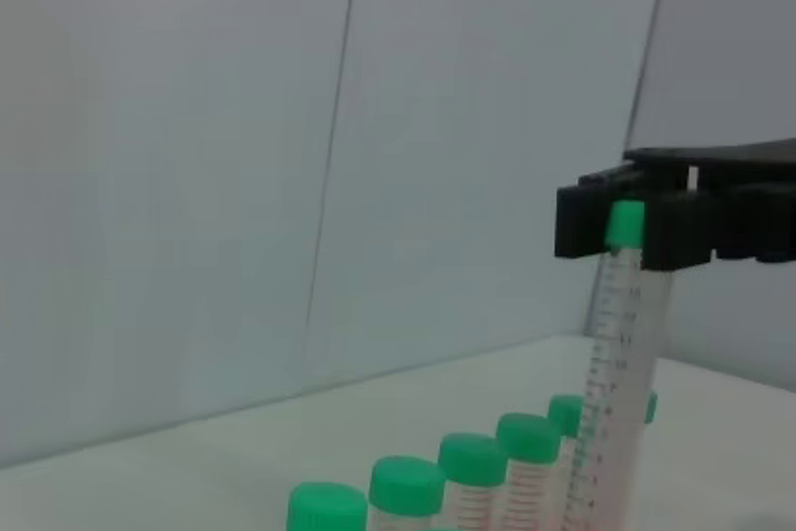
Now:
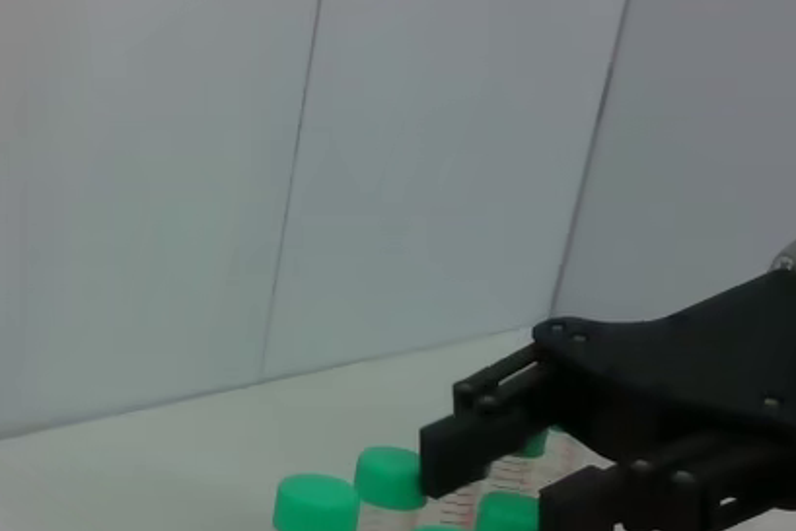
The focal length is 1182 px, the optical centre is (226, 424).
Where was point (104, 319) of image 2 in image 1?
[144, 336]
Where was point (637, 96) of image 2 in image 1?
[674, 97]
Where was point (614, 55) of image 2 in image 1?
[650, 58]
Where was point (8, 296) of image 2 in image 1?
[51, 316]
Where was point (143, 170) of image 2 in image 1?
[178, 190]
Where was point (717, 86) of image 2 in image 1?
[754, 85]
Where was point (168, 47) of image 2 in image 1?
[199, 71]
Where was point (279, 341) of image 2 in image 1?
[317, 351]
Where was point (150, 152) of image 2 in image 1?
[185, 173]
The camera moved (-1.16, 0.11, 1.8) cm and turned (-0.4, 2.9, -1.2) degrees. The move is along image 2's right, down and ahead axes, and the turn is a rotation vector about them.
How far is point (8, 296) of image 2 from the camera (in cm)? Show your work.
Same point in image 1: (51, 316)
Lens distortion: small
Corrected for the turn = (51, 316) rotated by (0.4, -2.9, 1.2) degrees = (-8, 302)
Shift in x = -8 - 8 = -16 px
Pixels from centre = -8 - 226 = -234 px
Depth = (focal length · move right - pixels from centre · move ahead) / shift = (1182 · (-1.16) - (-234) · 1.8) / (-16) = (-1371.12 - (-421.2)) / (-16) = -949.92 / (-16) = 59.4 cm
